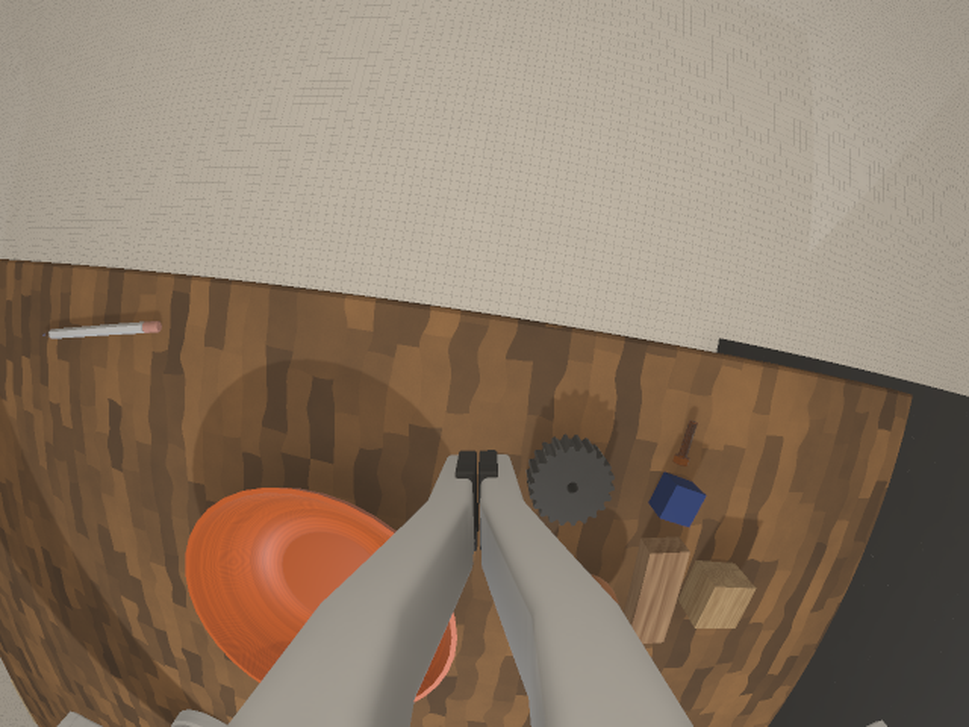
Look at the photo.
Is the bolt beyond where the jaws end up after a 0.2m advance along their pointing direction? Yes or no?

no

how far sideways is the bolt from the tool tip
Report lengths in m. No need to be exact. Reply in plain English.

It's 0.12m right.

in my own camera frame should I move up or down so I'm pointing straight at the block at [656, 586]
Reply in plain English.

Nudge it down.

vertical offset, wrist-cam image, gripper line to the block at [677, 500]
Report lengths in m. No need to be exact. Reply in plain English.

I'd say 0.06m down.

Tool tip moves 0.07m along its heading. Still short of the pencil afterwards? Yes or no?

yes

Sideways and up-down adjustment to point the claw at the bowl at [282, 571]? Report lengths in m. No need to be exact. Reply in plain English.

About 0.14m left and 0.12m down.

